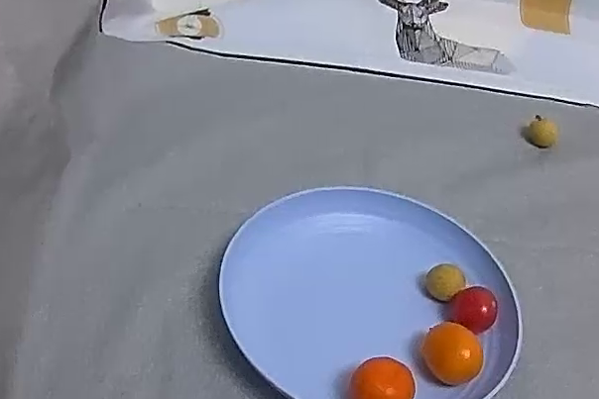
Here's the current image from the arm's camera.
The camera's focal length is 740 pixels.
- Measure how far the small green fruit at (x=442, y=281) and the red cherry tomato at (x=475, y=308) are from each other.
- ~3.1 cm
